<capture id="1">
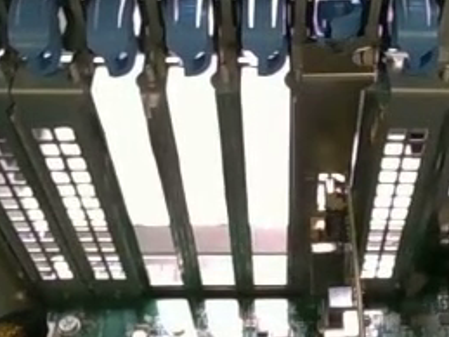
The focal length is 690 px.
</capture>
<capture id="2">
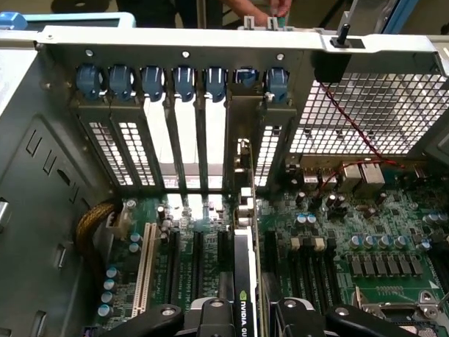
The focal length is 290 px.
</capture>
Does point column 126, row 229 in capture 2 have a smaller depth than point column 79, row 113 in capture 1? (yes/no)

no

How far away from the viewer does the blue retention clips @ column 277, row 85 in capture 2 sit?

184 millimeters

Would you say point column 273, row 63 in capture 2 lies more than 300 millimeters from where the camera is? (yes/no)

no

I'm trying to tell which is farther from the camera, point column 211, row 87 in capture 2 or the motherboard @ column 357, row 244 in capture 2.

the motherboard @ column 357, row 244 in capture 2

